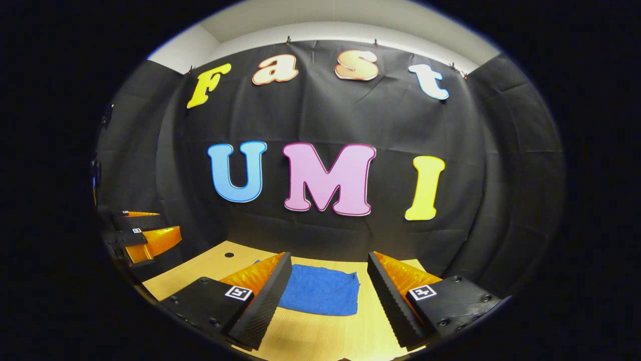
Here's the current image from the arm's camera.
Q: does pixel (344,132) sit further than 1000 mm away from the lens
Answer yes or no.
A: No.
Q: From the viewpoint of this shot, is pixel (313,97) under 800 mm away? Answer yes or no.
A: Yes.
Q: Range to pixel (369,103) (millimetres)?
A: 582
